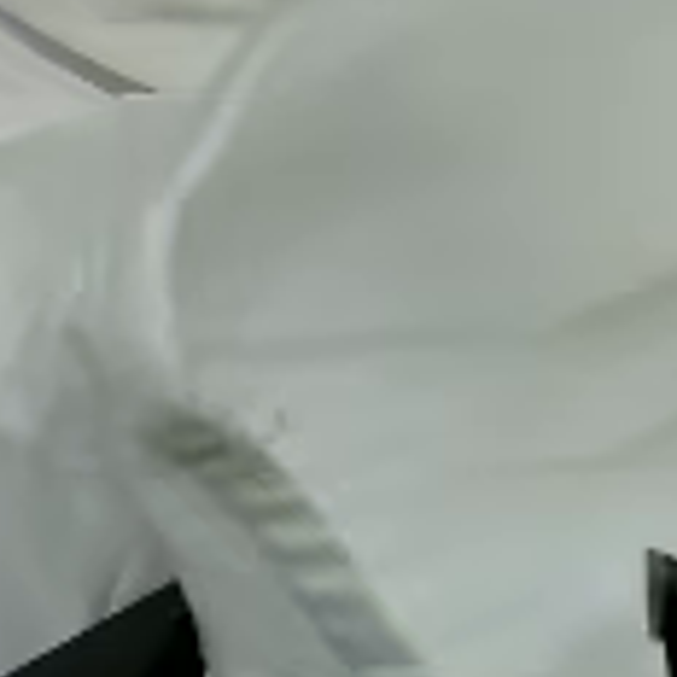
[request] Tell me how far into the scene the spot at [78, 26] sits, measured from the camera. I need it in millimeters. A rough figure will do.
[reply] About 340 millimetres.
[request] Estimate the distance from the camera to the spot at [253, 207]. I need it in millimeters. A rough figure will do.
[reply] About 329 millimetres.
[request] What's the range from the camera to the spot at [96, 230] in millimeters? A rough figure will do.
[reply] About 326 millimetres.
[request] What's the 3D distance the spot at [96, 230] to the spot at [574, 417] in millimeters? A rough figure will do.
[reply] About 118 millimetres.
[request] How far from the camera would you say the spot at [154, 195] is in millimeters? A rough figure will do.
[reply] About 329 millimetres.
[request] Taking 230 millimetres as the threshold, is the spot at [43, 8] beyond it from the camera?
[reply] Yep.
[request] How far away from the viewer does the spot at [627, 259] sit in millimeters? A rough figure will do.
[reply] About 326 millimetres.
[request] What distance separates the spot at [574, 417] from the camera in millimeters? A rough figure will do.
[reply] About 323 millimetres.
